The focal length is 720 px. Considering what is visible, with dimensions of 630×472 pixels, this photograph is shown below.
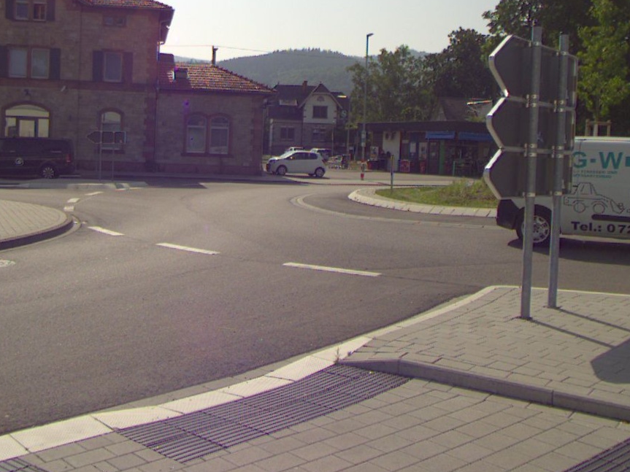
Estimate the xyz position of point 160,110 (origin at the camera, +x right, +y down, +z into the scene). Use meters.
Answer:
(-8.50, -6.64, 38.63)

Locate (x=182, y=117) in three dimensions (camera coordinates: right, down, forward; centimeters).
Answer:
(-735, -627, 3906)

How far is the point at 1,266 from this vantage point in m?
8.85

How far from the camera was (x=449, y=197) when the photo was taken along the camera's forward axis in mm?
20095

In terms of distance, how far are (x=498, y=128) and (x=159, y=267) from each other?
15.3ft

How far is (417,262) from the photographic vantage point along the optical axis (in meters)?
10.3

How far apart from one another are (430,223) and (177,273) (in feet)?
24.1

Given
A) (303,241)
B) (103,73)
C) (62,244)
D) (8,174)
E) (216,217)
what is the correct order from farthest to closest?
(103,73) > (8,174) > (216,217) > (303,241) > (62,244)

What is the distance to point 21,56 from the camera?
118 ft

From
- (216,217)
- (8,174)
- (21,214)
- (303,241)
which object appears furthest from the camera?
(8,174)

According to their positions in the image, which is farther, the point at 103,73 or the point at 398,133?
the point at 398,133

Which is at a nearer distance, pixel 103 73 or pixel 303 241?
pixel 303 241

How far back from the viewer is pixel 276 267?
9.27 m

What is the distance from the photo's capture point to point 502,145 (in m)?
6.77

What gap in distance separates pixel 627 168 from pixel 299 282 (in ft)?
22.5

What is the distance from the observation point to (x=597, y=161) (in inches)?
499

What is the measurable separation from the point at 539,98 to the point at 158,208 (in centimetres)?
1140

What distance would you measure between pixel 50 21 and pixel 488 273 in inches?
1304

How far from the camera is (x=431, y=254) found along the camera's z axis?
11061 millimetres

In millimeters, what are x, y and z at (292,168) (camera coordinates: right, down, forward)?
(-1433, -3896, 43310)

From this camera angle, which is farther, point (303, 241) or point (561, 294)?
point (303, 241)

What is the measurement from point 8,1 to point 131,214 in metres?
26.0

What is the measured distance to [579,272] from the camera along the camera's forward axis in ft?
32.3
